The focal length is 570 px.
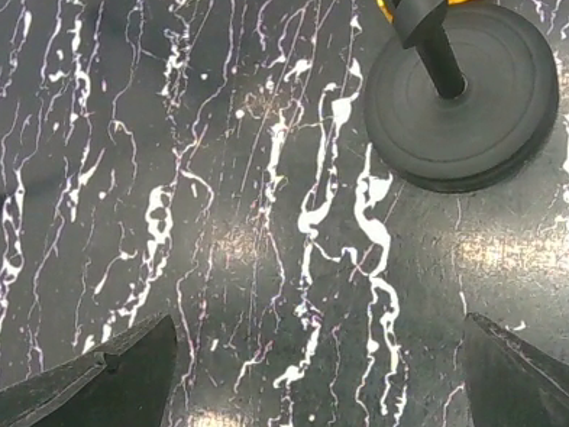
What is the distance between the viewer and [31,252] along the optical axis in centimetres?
49.4

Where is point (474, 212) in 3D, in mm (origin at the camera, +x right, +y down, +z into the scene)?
(111, -1, 327)

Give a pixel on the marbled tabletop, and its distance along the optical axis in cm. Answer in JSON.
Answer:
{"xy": [291, 217], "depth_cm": 38.3}

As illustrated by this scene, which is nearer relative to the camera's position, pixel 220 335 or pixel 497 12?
pixel 497 12

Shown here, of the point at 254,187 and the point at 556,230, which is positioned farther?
the point at 254,187

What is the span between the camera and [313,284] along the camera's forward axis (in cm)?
36.5

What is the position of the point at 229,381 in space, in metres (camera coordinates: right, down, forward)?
(-0.037, 0.113, 0.379)

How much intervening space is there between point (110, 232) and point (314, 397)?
214mm

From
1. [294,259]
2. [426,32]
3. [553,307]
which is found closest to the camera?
[426,32]

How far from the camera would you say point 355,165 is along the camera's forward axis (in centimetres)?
37.0

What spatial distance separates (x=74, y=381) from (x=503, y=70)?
292 mm

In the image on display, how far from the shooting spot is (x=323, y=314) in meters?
0.36

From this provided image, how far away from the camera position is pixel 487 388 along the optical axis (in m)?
0.12

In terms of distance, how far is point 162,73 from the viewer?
46.6 centimetres

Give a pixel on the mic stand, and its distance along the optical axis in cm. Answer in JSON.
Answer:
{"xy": [495, 96], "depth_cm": 31.7}

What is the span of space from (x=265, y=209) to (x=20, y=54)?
0.32 metres

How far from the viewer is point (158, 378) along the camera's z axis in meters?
0.14

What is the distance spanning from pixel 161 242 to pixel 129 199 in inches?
1.98

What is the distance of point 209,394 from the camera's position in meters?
0.38
